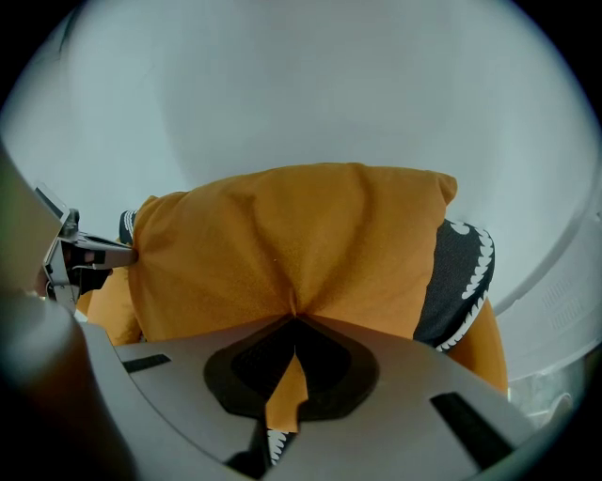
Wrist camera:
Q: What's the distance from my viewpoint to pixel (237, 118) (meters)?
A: around 0.175 meters
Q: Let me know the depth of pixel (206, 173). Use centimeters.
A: around 25.7 centimeters
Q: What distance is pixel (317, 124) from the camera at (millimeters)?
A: around 167 millimeters
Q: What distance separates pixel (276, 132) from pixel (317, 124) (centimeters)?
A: around 6.5 centimeters
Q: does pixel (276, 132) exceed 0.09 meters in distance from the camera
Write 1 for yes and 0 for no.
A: 1
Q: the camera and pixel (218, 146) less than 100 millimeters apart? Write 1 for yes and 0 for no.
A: 0
